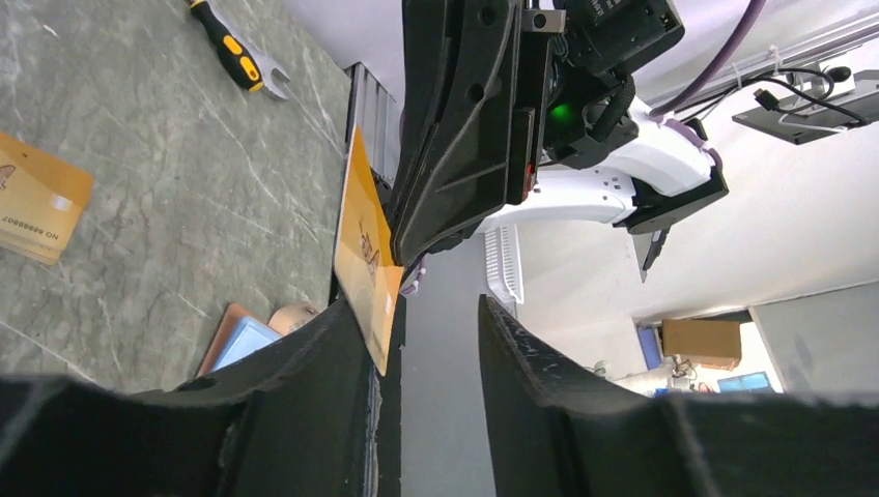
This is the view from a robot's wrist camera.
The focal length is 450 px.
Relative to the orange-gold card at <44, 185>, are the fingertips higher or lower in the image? The fingertips are lower in the image.
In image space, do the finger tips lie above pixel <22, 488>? Yes.
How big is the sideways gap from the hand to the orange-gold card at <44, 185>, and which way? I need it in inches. With respect to the gripper tips, the lateral displacement of the orange-gold card at <44, 185> is 8.7 in to the left.
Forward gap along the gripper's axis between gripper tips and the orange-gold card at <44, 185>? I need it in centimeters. The approach depth from the fingertips to the orange-gold card at <44, 185> is about 10.7 cm.
